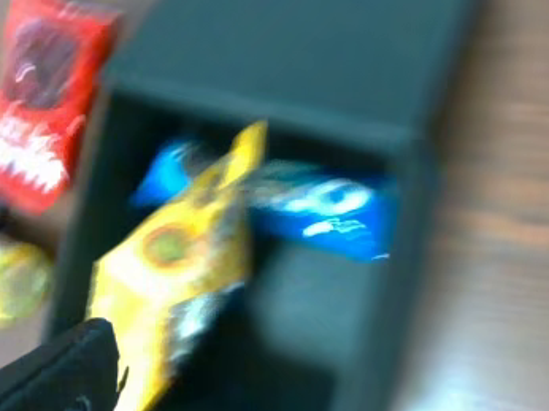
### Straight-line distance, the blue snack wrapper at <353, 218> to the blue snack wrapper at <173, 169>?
12.2 centimeters

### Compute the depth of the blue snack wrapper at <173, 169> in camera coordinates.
32.6 centimeters

